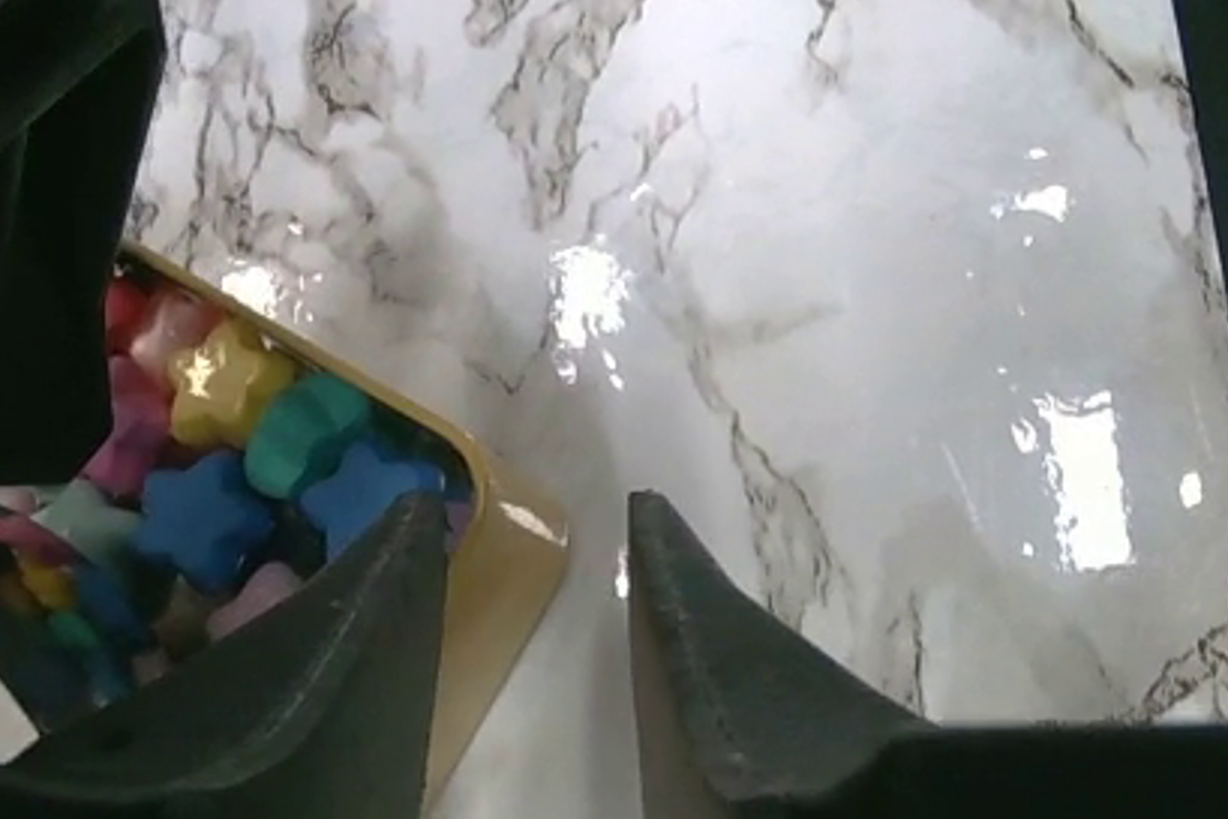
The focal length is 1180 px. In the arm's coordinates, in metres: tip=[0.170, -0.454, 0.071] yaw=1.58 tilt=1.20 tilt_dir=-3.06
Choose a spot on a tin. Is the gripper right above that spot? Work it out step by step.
Tin: pixel (487, 625)
Spot straight below the gripper: (616, 581)
Error right in the image ≈ -0.016 m
Error up in the image ≈ -0.009 m
Image right, in the arm's axes = (cos(yaw), sin(yaw)) = (cos(1.58), sin(1.58)) = (-0.009, 1.000)
Image up, in the arm's axes = (-sin(yaw), cos(yaw)) = (-1.000, -0.009)
Move = error right × image right + error up × image up = -0.016 × (-0.009, 1.000) + (-0.009) × (-1.000, -0.009) = (0.009, -0.016) m
New position = tip + move = (0.170, -0.454) + (0.009, -0.016) = (0.179, -0.470) m
Distance to move = √(0.009² + (-0.016)²) = 0.018 m
Lined up (within 0.02 m)? 0.018 < 0.02, so yes
